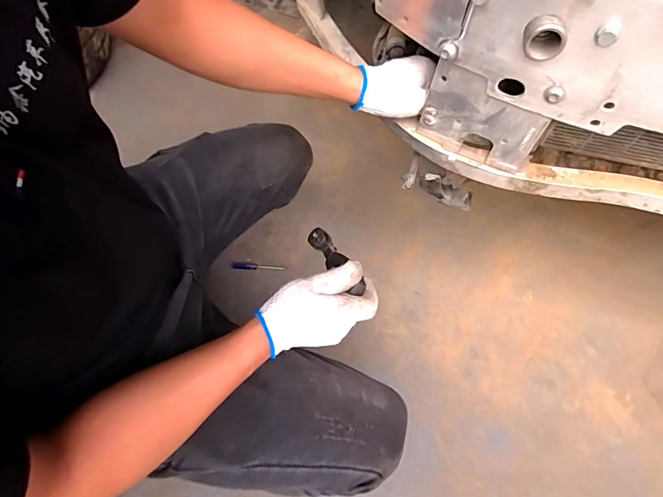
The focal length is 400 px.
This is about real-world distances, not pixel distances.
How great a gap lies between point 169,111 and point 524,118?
1016mm

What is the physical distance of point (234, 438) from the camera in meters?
0.406

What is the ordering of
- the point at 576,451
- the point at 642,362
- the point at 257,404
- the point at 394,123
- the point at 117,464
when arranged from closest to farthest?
the point at 117,464 < the point at 257,404 < the point at 394,123 < the point at 576,451 < the point at 642,362

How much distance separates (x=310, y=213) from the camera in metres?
0.946

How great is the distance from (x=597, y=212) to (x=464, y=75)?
0.782m

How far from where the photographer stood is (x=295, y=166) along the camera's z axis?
0.712 meters

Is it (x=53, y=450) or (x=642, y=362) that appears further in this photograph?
(x=642, y=362)

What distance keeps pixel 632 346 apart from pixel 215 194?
2.884 feet

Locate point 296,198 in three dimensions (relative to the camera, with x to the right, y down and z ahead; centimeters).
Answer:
(-8.4, -12.0, 96.6)

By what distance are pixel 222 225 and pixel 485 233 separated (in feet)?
2.081

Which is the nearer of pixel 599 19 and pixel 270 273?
pixel 599 19

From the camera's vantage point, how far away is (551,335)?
82.7cm

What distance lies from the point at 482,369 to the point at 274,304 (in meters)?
0.531

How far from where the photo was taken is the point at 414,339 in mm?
807

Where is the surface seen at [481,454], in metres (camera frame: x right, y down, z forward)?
(0.268, 0.369, 0.713)

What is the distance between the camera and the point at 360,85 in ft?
1.525

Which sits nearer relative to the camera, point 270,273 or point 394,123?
point 394,123

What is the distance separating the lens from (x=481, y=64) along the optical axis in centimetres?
38.6

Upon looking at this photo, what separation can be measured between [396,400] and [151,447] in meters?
0.284

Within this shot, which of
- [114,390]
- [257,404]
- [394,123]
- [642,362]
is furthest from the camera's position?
[642,362]

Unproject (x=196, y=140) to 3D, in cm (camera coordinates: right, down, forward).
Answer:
(-21.0, -16.8, 62.0)

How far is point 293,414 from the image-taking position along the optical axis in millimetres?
431

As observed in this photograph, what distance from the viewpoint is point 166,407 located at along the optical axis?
36.4 centimetres
